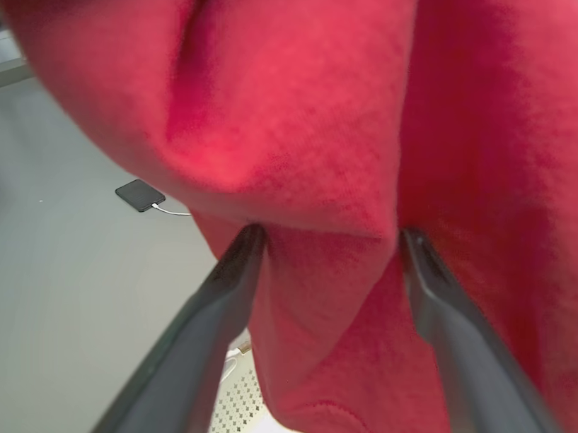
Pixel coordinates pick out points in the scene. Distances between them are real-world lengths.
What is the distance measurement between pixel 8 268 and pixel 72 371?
16.51 inches

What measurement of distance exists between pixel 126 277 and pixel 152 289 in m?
0.086

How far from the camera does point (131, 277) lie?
2.709 ft

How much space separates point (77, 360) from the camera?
2.220 feet

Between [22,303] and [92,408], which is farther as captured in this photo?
[22,303]

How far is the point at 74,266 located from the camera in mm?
885

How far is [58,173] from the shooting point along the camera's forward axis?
127.4cm

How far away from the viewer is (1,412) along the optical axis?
613 millimetres

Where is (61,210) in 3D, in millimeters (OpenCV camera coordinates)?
(-661, -19, 1086)

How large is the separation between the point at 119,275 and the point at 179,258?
0.441ft

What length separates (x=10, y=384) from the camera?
0.656m

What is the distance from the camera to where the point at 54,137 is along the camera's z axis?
5.001ft

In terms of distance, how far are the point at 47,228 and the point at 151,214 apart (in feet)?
0.937

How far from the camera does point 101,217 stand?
103.0 cm

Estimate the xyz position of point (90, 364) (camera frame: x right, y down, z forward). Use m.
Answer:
(-0.359, 0.271, 0.665)

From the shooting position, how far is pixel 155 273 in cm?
82.5

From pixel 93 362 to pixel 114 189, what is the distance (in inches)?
24.13

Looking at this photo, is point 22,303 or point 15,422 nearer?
point 15,422

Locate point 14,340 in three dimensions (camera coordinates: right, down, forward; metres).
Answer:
(-0.545, 0.247, 0.736)

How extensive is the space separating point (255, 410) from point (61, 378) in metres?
0.377
